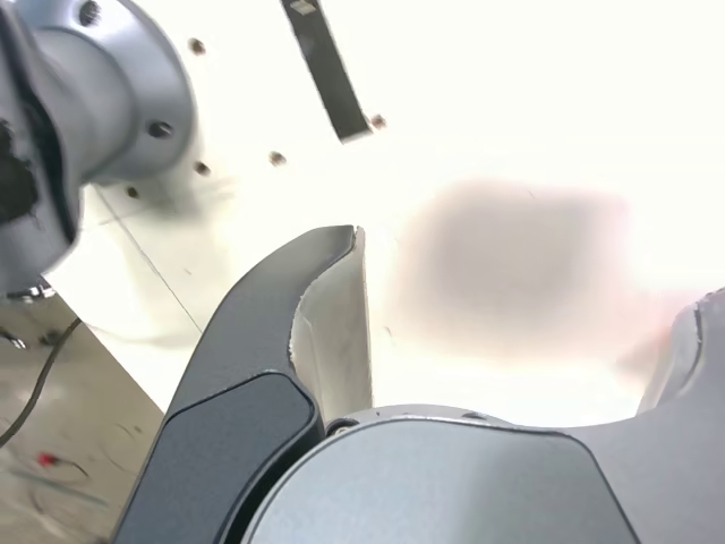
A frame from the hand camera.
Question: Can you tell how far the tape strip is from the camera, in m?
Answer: 0.231m

